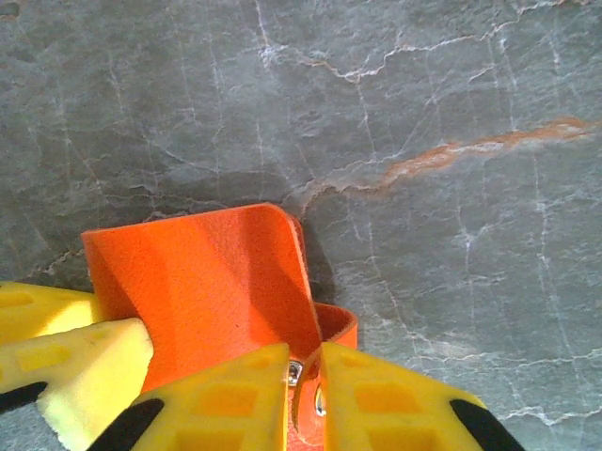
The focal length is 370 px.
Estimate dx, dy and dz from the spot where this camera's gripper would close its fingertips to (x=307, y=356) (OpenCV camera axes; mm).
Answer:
(0, 3, 12)

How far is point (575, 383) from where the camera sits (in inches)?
4.26

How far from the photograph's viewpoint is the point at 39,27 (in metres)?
0.117

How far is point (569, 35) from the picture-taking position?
0.093 meters

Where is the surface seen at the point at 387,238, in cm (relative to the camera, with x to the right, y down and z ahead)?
(2.5, 0.5, 11.0)

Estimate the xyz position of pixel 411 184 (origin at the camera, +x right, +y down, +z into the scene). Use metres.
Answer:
(0.031, -0.011, 0.106)

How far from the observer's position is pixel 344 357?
81 mm

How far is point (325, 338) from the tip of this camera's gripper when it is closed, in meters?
0.016

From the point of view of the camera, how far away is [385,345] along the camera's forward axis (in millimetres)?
116

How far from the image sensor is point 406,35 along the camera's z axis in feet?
0.327

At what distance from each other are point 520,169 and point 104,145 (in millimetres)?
127

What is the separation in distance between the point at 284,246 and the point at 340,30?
6.2 centimetres

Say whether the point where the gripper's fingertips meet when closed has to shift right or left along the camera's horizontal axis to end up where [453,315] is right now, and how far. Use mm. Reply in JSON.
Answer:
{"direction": "right", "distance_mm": 45}

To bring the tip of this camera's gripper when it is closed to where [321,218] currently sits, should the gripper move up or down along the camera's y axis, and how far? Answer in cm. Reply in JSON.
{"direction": "up", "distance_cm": 3.6}

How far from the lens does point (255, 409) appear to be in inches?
2.44

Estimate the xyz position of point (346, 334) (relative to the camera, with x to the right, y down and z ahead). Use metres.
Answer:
(0.012, 0.031, 0.102)

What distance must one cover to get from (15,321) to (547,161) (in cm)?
15.9

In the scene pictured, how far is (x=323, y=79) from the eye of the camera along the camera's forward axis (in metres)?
0.105

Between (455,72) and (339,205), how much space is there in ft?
0.159

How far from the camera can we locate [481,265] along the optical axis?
0.350 feet

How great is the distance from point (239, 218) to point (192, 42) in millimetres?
56

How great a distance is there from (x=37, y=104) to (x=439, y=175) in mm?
132
